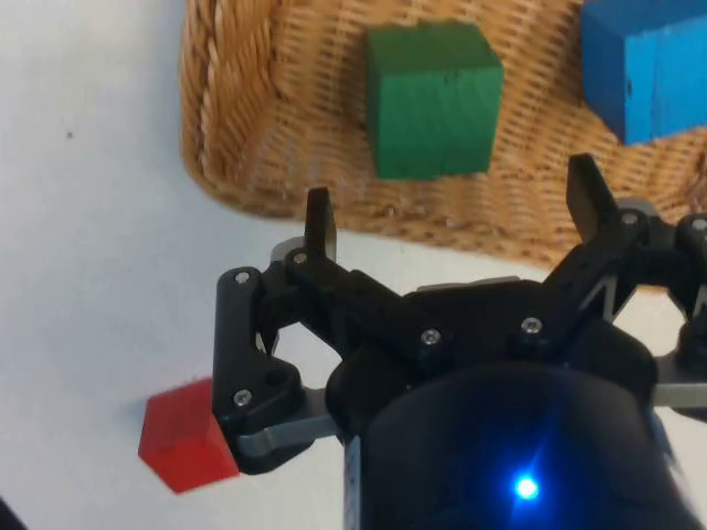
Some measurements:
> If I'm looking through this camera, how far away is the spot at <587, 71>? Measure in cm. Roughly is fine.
The depth is 31 cm.
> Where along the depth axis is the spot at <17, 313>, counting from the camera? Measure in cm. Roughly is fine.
Roughly 41 cm.
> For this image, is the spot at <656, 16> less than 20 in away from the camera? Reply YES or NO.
YES.
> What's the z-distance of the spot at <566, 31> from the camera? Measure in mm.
Looks like 310 mm.
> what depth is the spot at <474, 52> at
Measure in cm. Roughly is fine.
27 cm.
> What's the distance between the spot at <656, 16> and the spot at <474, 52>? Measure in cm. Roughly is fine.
They're about 7 cm apart.
